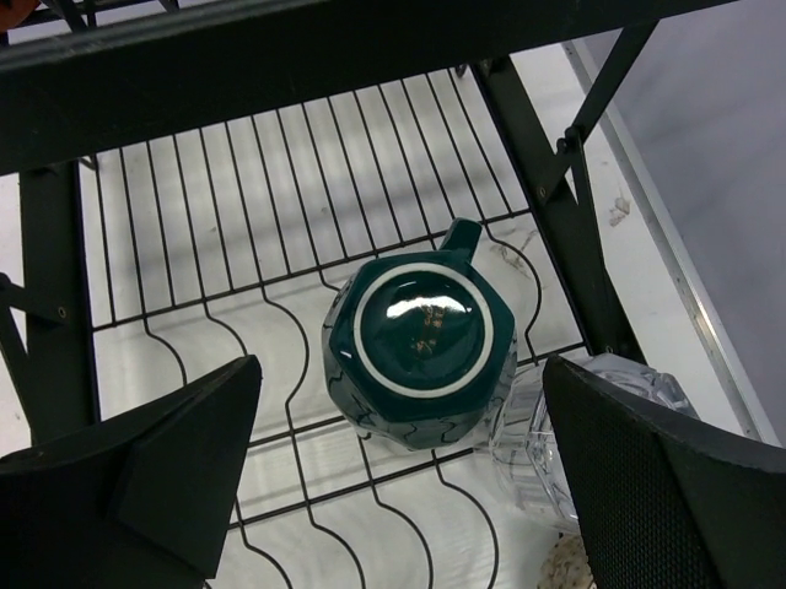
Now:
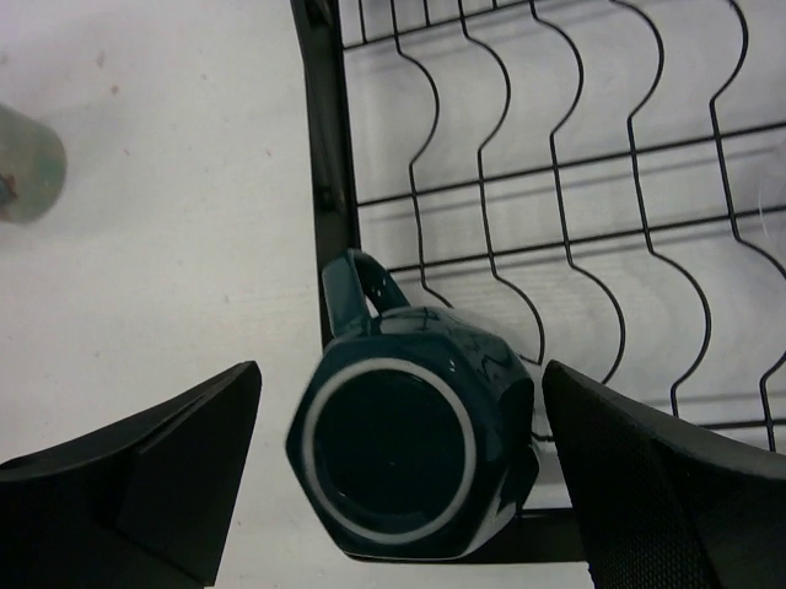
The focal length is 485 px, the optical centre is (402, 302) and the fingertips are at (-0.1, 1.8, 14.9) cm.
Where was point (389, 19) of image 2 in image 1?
[138, 303]
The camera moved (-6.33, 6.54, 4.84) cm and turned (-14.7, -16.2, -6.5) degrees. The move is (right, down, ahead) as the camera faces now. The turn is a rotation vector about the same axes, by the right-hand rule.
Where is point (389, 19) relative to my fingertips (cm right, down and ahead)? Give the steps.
In image 1: (138, 303)
Lens distortion: small
Corrected for the turn = (138, 303) rotated by (14.7, 16.2, 6.5) degrees = (298, 161)
Shift in y = 161 - 19 = 142 px
Pixels from centre = 161 - 302 = -141 px
Depth = (focal length * move down - pixels from centre * move ahead) / shift = (485 * 6.54 - (-141) * 4.84) / 142 = (3171.9 - (-682.44)) / 142 = 3854.34 / 142 = 27.1 cm
Right of the camera ~ -0.7 cm
Down from the camera ~ -16.0 cm
Offset = (right, down, depth) - fingertips = (-0.7, -16.0, 27.1) - (-0.1, 1.8, 14.9) = (-0.6, -17.8, 12.2) cm
If I closed now, would that point be between the fingertips? no
